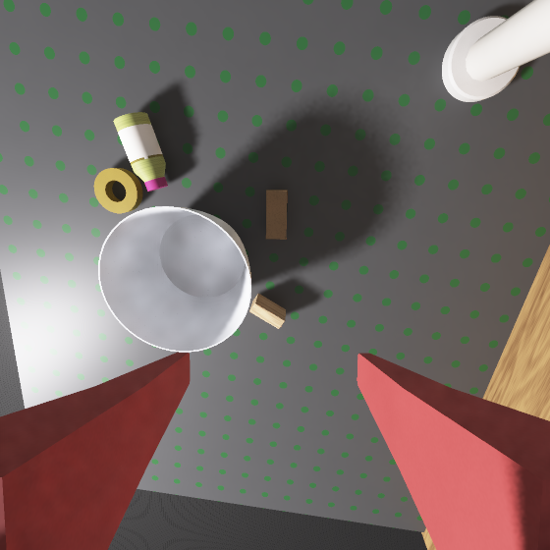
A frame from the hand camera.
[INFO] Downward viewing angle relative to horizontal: 71°
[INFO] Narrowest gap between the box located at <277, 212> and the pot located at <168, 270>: 3.6 centimeters
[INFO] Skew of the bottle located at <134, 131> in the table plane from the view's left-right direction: 74°
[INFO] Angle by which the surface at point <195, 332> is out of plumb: 11°
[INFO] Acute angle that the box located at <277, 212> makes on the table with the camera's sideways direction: 89°
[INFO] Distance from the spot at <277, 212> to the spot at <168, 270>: 21.1 centimeters
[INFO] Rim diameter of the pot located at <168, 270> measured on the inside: 19.3 centimeters
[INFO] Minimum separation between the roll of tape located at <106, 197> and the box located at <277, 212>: 19.6 centimeters
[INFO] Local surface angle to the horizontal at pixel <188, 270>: 0°
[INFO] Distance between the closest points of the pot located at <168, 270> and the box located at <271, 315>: 2.8 centimeters
